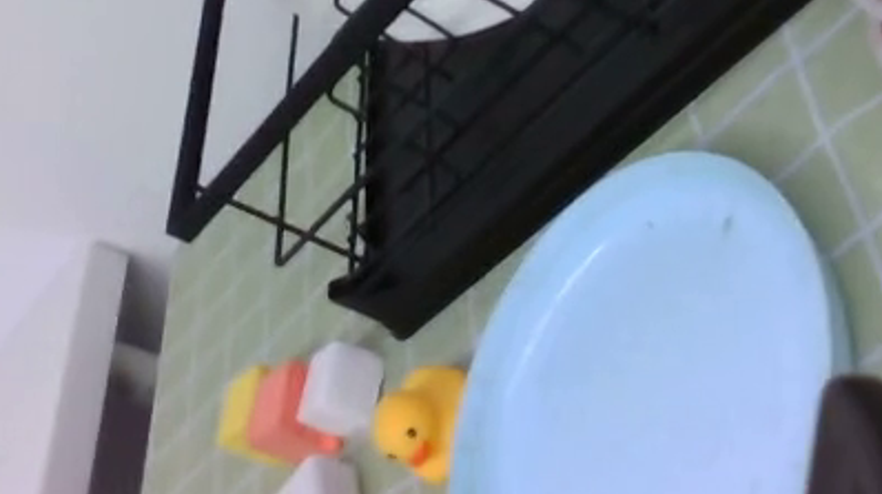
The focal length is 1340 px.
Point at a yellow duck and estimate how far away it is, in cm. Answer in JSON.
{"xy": [415, 419], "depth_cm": 54.5}
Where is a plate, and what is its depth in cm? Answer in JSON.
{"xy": [661, 346], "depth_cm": 48.6}
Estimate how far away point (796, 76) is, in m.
0.483
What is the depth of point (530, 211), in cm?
57.6
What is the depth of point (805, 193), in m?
0.456
